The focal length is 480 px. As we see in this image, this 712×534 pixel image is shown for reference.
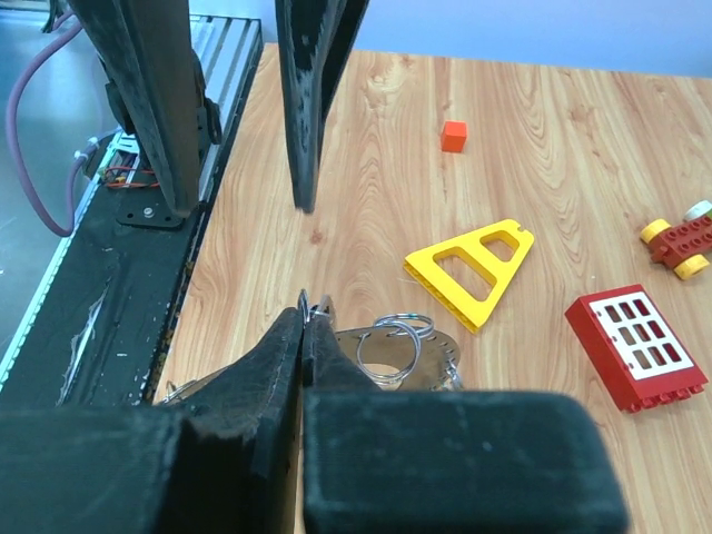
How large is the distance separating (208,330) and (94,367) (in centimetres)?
10.1

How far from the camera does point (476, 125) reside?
610 mm

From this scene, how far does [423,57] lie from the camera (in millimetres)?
687

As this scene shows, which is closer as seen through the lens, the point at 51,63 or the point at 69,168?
the point at 69,168

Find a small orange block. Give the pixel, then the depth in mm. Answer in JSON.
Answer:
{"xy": [454, 136], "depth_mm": 563}

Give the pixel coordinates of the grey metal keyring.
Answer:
[423, 332]

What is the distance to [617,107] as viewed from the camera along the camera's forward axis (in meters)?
0.651

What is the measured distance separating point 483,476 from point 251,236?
0.474 m

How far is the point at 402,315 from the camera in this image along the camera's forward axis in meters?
0.442

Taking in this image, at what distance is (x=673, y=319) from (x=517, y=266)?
0.505 ft

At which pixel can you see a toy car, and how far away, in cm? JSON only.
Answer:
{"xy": [703, 228], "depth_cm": 50.0}

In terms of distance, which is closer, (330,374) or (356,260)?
(330,374)

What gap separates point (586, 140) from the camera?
1.996 feet

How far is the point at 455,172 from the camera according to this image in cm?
56.0

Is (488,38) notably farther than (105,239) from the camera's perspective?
Yes

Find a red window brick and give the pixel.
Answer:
(636, 345)

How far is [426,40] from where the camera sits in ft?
2.362

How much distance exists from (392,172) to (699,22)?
512 mm

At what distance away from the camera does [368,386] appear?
0.087 m

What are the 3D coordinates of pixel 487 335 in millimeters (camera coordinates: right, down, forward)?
(120, 63, 446)

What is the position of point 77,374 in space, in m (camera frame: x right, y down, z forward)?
(-0.238, 0.092, 0.392)

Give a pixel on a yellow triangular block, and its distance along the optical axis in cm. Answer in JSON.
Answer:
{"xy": [470, 267], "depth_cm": 48.6}
